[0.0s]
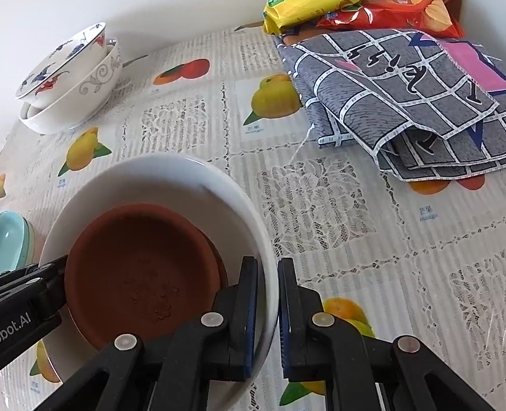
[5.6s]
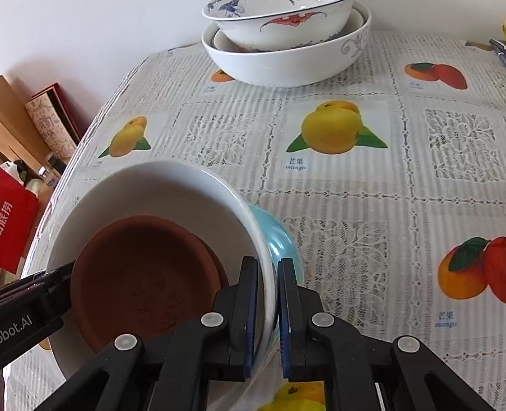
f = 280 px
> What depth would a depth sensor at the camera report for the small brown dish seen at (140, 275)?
4.7 inches
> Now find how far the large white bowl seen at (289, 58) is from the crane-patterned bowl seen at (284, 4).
6.6 inches
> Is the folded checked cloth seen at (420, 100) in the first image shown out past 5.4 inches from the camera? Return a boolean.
True
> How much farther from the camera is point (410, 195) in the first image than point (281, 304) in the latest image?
4.1 inches
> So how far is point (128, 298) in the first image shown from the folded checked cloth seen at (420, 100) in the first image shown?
10.2 inches
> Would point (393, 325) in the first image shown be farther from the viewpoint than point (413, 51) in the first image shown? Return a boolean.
False
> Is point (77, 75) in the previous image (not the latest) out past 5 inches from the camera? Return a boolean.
True
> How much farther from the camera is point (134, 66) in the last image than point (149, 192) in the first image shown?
13.4 inches
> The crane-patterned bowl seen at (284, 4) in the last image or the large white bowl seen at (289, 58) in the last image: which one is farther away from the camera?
The crane-patterned bowl
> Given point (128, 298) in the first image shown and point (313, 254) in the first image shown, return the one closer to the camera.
Point (128, 298) in the first image shown
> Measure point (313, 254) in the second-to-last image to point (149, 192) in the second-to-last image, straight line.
4.5 inches
